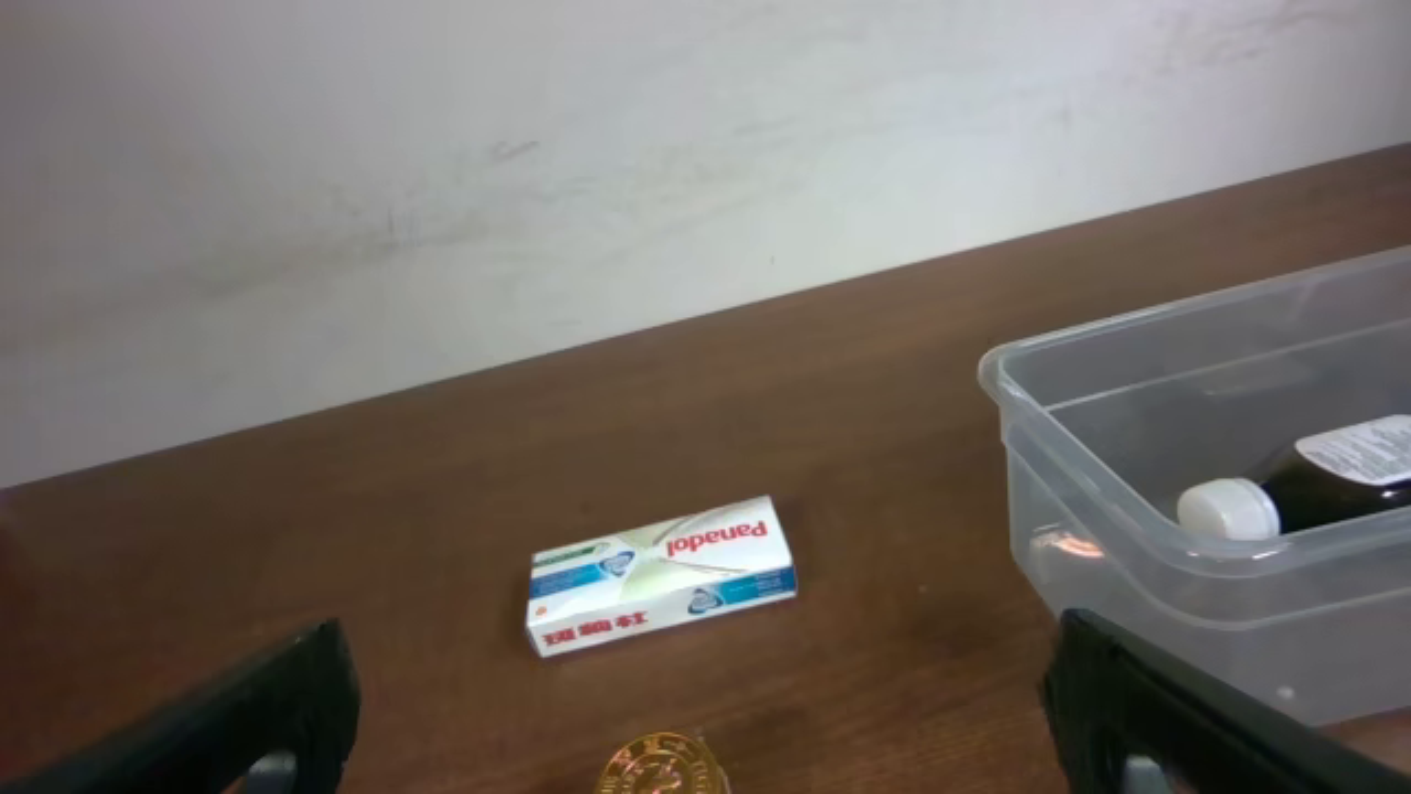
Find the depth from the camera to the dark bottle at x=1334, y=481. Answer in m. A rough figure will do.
It's 0.28 m away.
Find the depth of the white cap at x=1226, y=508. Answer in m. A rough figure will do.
It's 0.28 m away.
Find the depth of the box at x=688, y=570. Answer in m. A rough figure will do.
It's 0.33 m away.
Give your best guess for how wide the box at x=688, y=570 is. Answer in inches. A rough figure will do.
Approximately 2 in.
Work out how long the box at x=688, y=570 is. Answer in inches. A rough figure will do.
Roughly 5 in.
